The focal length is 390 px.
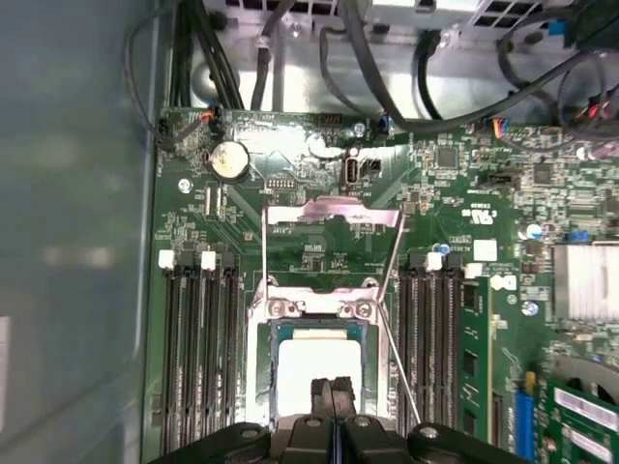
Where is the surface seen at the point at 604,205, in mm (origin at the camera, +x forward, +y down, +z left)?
(225, -19, -176)

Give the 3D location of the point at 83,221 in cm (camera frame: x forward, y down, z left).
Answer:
(13.8, -0.6, 8.2)

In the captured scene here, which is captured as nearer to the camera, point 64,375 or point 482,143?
point 64,375

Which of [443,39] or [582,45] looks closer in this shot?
[582,45]

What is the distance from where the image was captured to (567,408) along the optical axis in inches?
7.07

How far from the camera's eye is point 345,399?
133 millimetres

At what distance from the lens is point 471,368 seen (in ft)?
0.64

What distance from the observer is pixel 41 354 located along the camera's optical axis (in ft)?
0.38

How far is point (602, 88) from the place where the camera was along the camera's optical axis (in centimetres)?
21.7

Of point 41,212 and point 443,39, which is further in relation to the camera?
point 443,39

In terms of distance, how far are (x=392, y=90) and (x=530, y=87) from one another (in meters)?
0.08

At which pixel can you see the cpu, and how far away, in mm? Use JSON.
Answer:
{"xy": [311, 360], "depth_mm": 199}

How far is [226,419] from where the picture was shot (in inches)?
7.87

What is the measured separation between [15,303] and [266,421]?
14.0cm

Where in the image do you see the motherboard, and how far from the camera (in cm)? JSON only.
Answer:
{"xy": [463, 184], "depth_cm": 22.0}

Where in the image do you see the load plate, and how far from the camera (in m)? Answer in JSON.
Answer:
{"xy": [321, 208], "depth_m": 0.160}

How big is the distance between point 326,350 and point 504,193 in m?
0.14

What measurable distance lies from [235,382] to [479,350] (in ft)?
0.41

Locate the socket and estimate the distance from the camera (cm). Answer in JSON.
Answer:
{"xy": [258, 373], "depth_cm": 20.3}

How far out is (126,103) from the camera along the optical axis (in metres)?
0.17

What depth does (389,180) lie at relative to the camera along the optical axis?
21.7 centimetres
